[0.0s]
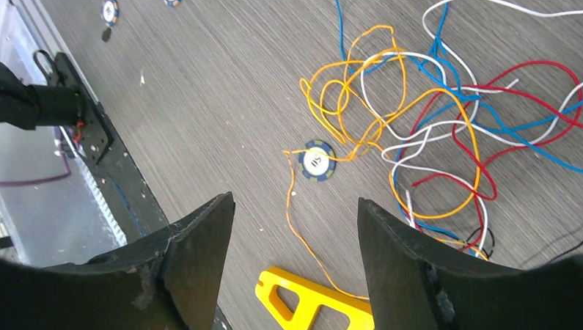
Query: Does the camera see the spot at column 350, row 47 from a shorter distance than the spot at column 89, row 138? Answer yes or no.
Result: Yes.
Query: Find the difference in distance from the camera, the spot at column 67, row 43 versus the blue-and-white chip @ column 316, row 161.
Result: 23.1 cm.
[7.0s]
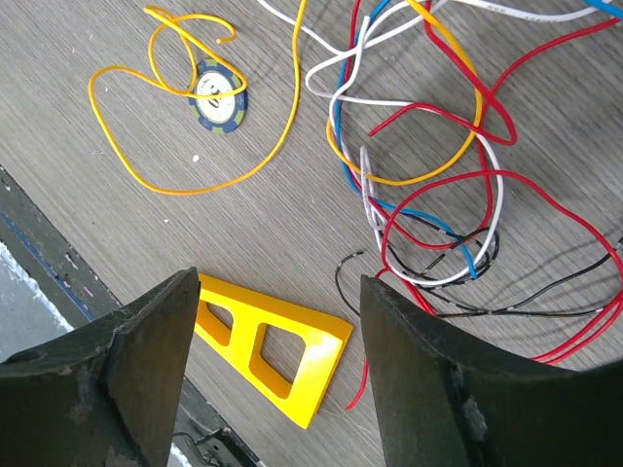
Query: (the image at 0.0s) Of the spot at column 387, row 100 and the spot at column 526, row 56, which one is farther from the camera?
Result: The spot at column 387, row 100.
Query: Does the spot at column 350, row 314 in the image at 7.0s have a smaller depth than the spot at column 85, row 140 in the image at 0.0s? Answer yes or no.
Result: Yes.
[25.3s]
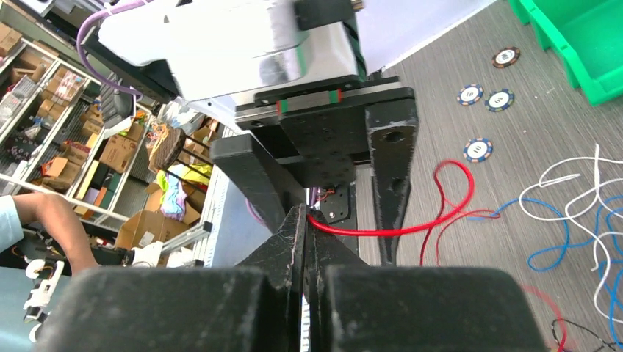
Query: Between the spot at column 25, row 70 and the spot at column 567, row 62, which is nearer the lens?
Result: The spot at column 567, row 62.
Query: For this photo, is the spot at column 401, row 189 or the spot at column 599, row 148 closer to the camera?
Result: The spot at column 401, row 189.
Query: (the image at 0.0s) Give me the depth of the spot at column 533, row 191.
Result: 22.0 cm.
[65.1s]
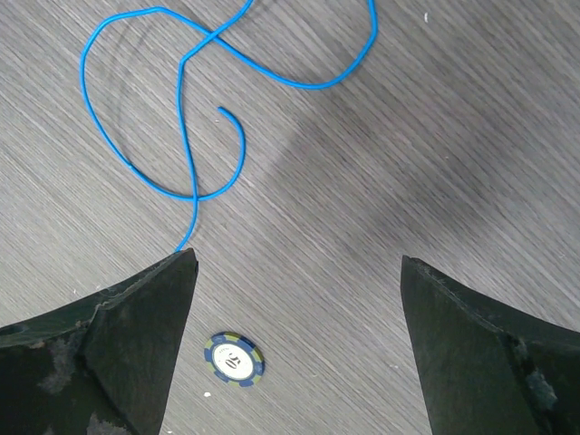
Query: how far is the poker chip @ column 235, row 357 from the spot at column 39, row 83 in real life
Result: 19.0 cm.
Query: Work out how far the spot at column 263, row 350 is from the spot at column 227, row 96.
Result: 14.6 cm.
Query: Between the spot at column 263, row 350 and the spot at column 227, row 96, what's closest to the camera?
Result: The spot at column 227, row 96.
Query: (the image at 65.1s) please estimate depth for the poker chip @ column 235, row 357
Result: 24.1 cm.
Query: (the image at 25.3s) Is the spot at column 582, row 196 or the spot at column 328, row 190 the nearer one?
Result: The spot at column 582, row 196.
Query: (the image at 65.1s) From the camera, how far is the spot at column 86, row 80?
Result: 20.6 cm.
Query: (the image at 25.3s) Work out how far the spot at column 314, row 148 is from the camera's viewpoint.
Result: 17.1 cm.
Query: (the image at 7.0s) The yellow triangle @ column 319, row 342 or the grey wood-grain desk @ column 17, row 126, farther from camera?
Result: The grey wood-grain desk.
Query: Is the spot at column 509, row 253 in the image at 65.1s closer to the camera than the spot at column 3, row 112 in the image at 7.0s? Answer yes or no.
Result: Yes.
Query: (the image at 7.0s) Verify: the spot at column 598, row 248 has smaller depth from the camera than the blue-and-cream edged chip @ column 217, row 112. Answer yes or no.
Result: Yes.
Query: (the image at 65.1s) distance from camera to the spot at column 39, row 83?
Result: 21.6 cm.
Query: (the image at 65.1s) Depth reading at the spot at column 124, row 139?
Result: 21.2 cm.
